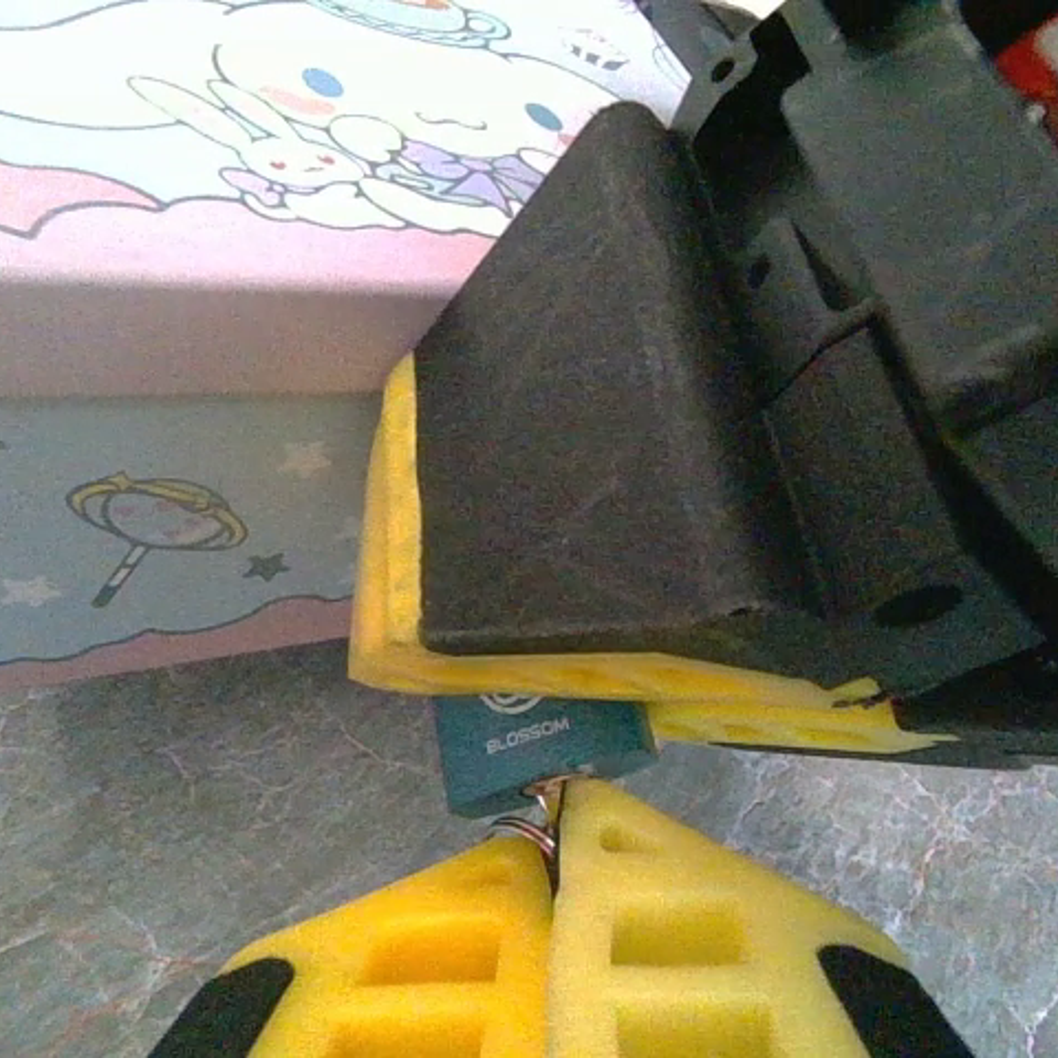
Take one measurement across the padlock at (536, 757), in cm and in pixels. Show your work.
True span ≈ 2.2 cm
Edge pixels: (439, 757), (653, 757)
Span in the image = 653 − 439 = 214 px
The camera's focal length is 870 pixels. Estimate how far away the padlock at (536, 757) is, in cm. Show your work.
Distance = focal length × true span / span in the image = 870 × 2.2 / 214 = 8.9 cm
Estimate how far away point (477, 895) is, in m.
0.073
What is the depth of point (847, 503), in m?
0.056
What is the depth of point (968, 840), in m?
0.161
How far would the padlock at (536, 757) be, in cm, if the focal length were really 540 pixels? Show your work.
Distance = focal length × true span / span in the image = 540 × 2.2 / 214 = 5.6 cm
